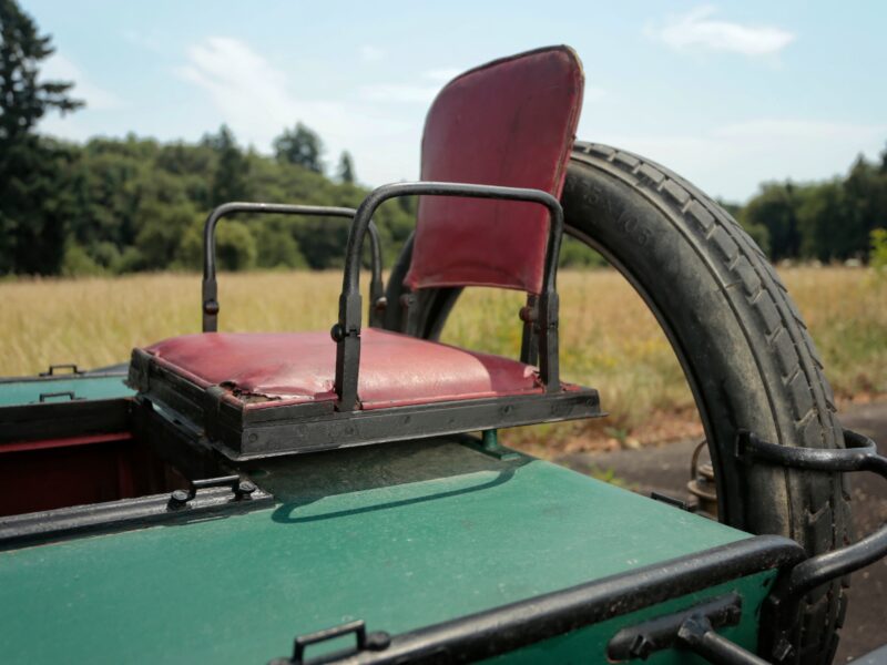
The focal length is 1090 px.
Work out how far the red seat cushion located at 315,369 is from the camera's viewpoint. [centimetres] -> Somewhere near 117.5 cm.
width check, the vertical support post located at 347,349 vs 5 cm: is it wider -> no
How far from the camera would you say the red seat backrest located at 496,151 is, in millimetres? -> Its depth is about 1449 mm.
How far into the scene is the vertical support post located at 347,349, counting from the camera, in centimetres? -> Around 112.6 cm.
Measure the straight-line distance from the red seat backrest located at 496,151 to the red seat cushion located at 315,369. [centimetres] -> approx 44.5 cm
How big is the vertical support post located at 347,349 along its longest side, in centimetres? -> 12.2 cm end to end.
